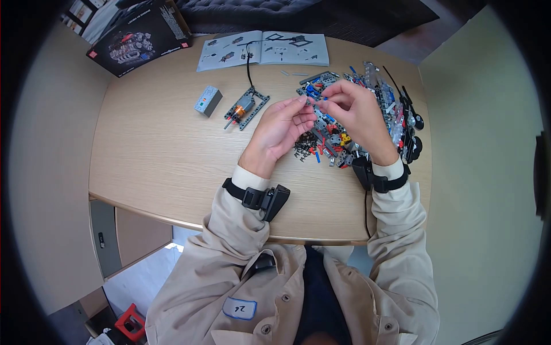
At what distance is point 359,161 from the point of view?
30.9cm

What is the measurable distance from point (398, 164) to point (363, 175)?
0.257 ft

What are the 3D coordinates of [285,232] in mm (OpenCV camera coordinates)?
(13, 123, 373)

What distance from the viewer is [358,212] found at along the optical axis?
37.0cm

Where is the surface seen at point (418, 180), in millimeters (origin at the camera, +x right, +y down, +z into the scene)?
(383, 10, 374)

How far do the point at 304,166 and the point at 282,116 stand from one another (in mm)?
139

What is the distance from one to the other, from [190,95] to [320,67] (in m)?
0.343

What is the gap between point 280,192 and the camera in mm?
311

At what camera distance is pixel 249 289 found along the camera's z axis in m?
0.228

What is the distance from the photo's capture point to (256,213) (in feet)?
1.014

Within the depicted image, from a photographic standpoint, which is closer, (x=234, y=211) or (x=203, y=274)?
(x=203, y=274)

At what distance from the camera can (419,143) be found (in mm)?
369

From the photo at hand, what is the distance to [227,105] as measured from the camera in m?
0.378

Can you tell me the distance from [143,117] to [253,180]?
398 millimetres

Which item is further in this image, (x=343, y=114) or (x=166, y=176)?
(x=166, y=176)

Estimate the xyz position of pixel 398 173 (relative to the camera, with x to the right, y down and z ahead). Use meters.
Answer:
(0.195, -0.004, 0.243)

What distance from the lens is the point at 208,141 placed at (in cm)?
37.6

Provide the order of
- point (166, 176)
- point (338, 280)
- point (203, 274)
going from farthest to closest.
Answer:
point (166, 176) → point (338, 280) → point (203, 274)

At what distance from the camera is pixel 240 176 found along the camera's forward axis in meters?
0.294

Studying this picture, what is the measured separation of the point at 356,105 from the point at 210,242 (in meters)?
0.322

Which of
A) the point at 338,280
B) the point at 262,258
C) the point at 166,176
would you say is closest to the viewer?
the point at 338,280

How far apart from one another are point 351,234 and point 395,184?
0.585 ft
